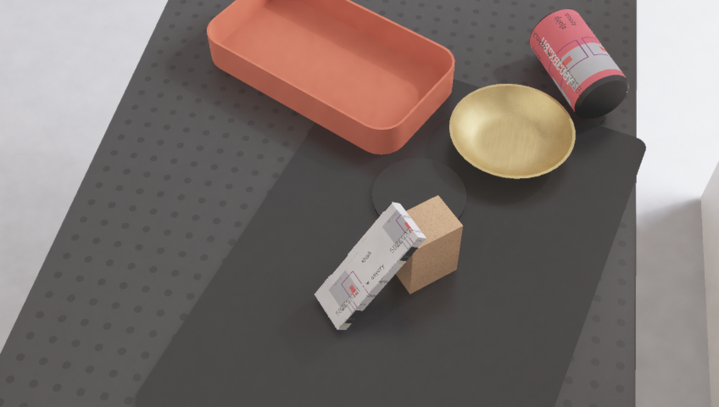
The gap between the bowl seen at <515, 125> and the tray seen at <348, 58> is 1.0 in.
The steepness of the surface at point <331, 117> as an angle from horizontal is 90°.
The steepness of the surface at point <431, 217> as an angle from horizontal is 0°.
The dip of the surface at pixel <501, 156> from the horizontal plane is 0°.
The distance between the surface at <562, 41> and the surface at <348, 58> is 10.0 in.
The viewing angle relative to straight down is 36°.
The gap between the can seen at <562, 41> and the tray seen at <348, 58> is 3.9 in.
